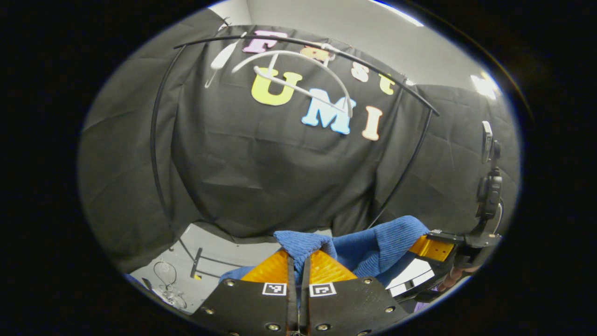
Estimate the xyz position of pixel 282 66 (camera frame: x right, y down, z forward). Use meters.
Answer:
(-0.108, -0.826, 0.820)

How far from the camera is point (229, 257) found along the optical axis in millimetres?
920

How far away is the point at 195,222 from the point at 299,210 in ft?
3.385

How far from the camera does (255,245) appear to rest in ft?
3.599

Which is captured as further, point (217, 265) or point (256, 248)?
point (256, 248)

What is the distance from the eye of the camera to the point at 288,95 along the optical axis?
2.932ft

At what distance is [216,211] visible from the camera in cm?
101.9

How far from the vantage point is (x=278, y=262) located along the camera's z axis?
0.320ft

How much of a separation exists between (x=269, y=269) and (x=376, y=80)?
1.316 meters

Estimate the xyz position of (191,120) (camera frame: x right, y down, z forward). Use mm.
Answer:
(-697, -363, 750)

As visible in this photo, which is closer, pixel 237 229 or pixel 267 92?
pixel 267 92

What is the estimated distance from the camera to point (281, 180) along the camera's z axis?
1019 mm

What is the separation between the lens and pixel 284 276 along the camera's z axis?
0.253ft

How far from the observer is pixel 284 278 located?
0.243 ft

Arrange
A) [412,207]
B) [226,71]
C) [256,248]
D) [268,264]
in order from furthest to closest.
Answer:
[256,248] → [412,207] → [226,71] → [268,264]

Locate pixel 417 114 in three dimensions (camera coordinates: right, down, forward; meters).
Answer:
(0.942, -0.488, 0.809)

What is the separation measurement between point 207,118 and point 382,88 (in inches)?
51.11

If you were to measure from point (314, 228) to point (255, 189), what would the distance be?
757 millimetres

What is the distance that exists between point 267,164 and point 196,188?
0.593 meters

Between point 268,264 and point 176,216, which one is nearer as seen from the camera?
point 268,264

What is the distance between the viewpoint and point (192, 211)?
1.028m

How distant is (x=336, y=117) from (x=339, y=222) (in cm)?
105.2

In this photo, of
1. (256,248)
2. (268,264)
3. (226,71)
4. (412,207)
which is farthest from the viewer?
(256,248)
